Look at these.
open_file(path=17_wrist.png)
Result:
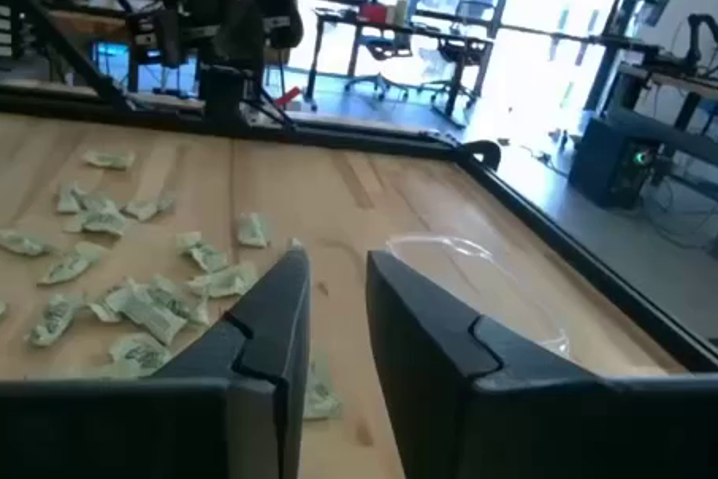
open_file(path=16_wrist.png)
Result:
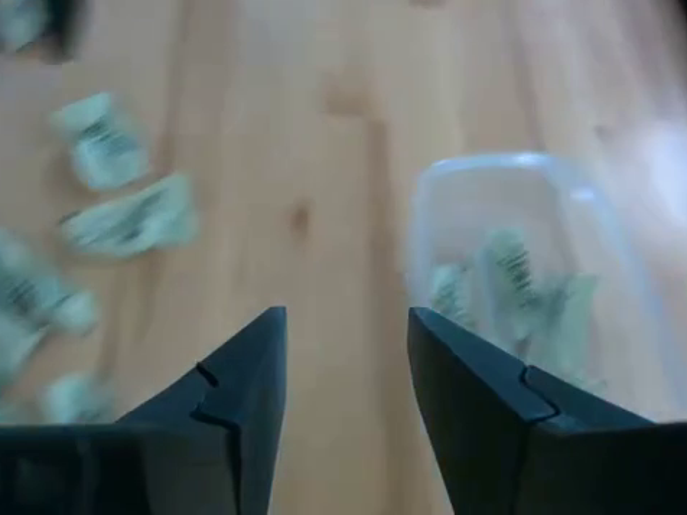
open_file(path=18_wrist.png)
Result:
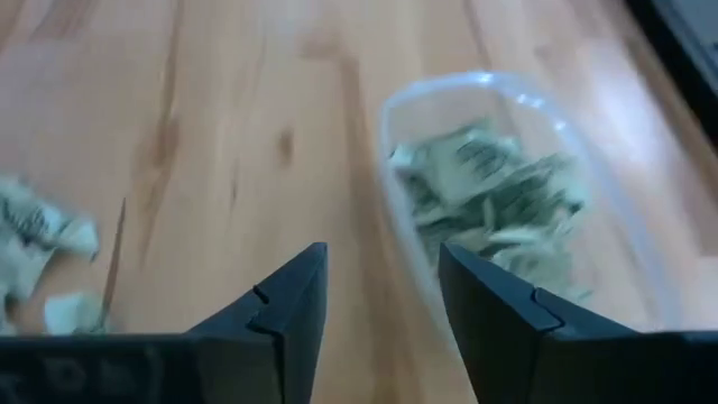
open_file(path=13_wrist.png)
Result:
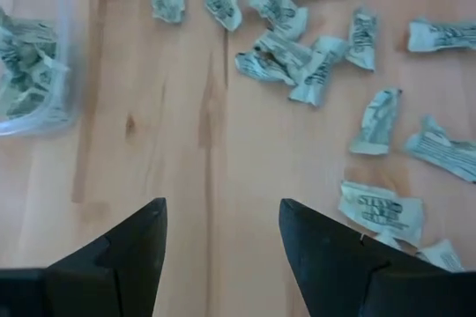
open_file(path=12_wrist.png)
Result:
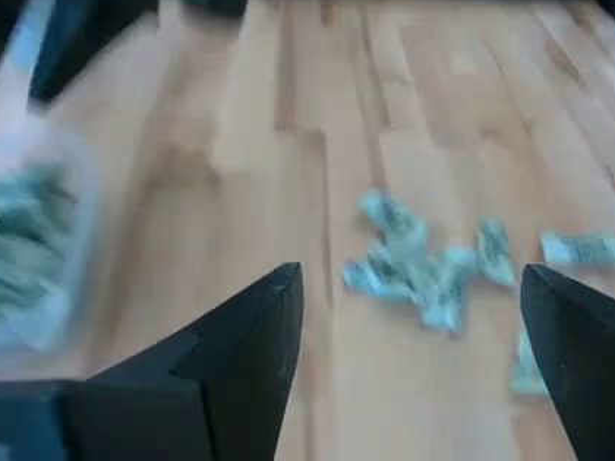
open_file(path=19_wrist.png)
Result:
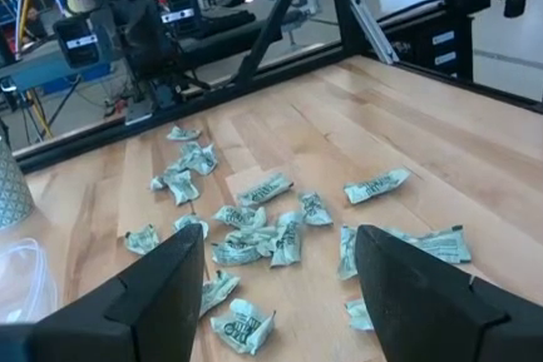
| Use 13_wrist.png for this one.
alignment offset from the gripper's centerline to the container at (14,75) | 6.5 in left, 1.7 in up |
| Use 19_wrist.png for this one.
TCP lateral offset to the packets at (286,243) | 0.7 in right |
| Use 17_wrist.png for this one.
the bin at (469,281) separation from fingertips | 15.5 in |
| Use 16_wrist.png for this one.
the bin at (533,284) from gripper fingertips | 5.7 in |
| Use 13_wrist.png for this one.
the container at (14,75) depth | 9.4 in |
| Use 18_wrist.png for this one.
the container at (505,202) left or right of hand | right |
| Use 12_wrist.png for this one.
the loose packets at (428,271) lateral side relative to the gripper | right |
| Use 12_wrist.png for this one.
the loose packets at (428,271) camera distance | 11.3 in |
